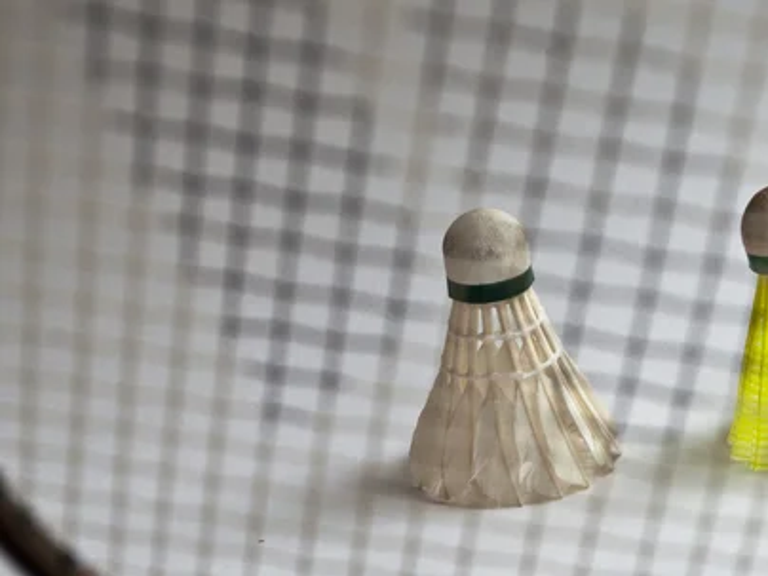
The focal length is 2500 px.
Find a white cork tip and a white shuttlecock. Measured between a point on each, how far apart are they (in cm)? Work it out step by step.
White cork tip: pixel (485, 248), depth ≈ 71.3 cm
White shuttlecock: pixel (506, 386), depth ≈ 73.4 cm
Gap across the image ≈ 4.0 cm
Depth gap = 73.4 - 71.3 = 2.1 cm
Straight-line distance = √(gap across the image² + depth gap²) = √(4.0² + 2.1²) = 4.5 cm
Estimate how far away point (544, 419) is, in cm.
73.8
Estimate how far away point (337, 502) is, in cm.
76.4
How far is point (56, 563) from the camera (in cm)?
57.9
